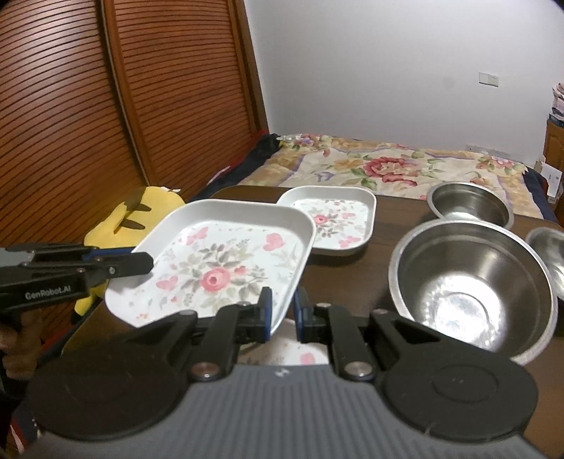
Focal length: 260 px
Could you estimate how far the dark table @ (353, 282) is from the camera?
About 0.282 m
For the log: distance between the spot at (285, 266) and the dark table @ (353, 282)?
About 0.129 m
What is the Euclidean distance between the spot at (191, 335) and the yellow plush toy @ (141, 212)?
About 0.761 m
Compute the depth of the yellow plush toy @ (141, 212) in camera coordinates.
About 0.719 m
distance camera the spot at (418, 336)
About 0.072 m
